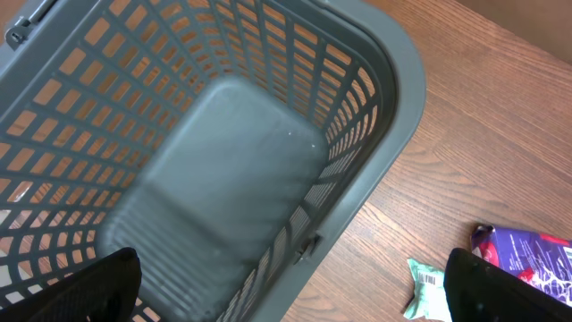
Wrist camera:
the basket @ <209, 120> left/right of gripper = left
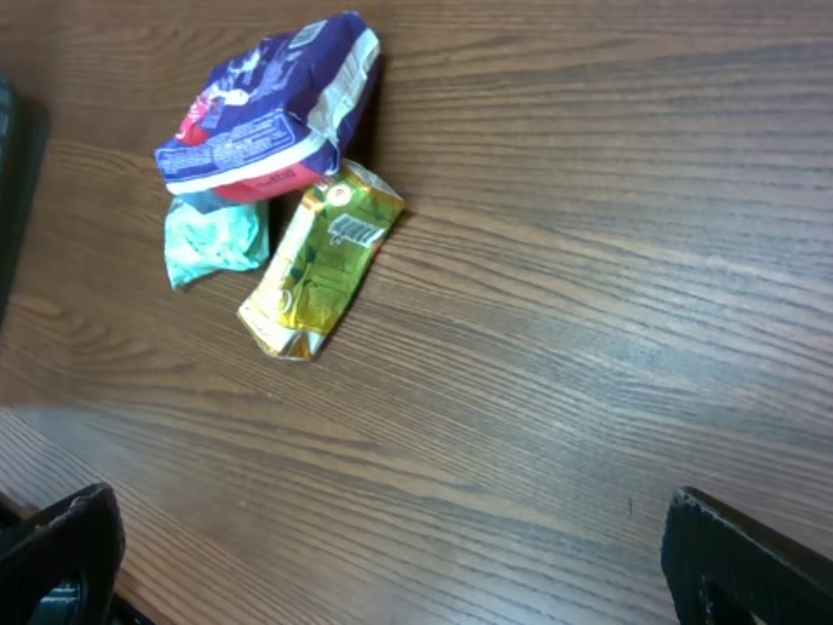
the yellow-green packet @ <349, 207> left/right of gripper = left
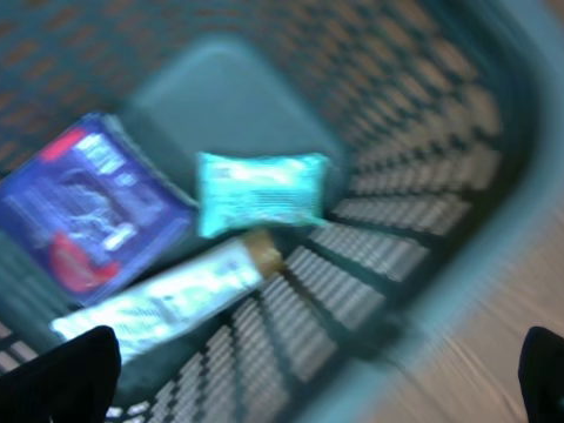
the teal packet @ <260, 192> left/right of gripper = left
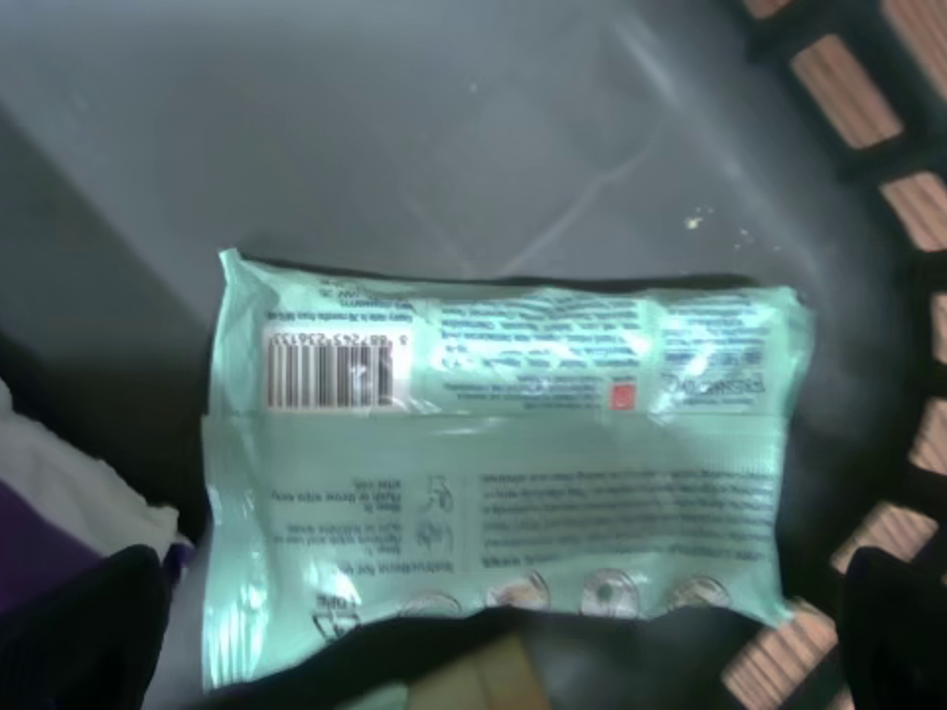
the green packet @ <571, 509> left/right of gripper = right
